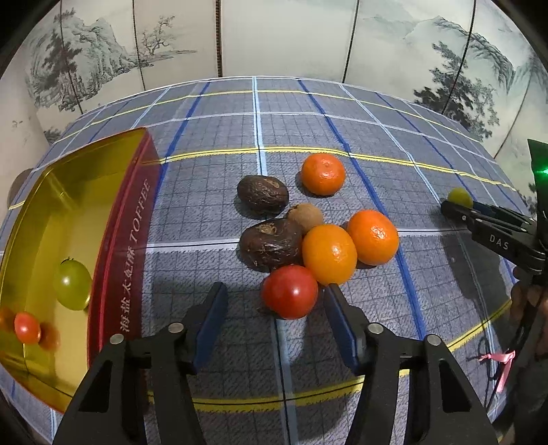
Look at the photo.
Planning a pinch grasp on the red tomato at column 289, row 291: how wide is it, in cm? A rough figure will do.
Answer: 3 cm
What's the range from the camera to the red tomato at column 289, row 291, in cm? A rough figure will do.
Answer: 11 cm
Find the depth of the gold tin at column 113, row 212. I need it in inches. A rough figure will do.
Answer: 4 in
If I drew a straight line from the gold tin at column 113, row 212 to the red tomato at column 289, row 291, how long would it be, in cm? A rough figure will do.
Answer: 11 cm
